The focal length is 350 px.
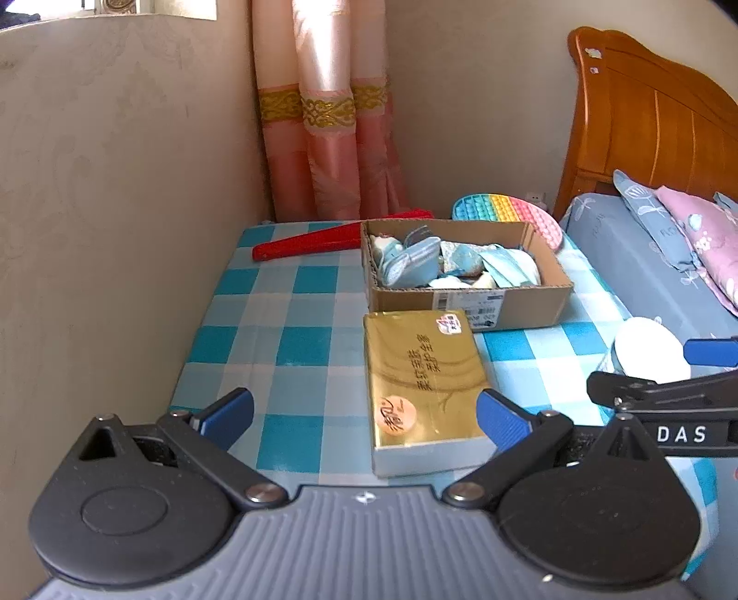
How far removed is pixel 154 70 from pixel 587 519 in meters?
0.42

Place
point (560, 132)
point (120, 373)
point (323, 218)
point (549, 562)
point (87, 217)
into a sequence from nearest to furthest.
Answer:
point (549, 562), point (87, 217), point (120, 373), point (323, 218), point (560, 132)

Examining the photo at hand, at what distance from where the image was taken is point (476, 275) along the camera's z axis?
437 millimetres

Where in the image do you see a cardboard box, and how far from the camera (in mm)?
[467, 305], 338 mm

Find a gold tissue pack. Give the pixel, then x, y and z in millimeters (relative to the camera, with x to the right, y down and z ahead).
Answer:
[422, 383], at (43, 56, 254)

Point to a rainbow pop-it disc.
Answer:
(508,213)

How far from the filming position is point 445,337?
28.7 centimetres

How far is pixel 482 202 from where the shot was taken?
590 mm

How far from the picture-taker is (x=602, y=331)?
1.205 ft

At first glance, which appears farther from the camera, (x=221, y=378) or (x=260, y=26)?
(x=260, y=26)

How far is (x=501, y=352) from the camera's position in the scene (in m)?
0.35

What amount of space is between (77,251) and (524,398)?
1.342 feet

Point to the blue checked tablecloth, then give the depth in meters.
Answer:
(277, 332), 0.381 meters

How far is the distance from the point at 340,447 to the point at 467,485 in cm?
23.8

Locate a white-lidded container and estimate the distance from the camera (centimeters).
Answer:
[645, 350], 25.1 centimeters

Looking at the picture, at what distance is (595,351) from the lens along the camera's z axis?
0.34 m

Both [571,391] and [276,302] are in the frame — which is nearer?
[571,391]

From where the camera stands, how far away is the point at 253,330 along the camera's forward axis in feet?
1.26

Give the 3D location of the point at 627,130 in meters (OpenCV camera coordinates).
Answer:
(0.913, -0.623, 0.803)

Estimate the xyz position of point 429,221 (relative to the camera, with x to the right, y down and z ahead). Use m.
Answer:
(0.081, -0.112, 0.420)

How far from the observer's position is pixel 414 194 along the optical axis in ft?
4.02

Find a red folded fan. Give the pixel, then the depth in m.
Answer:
(322, 242), 0.490 m

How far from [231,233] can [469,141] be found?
3.102ft
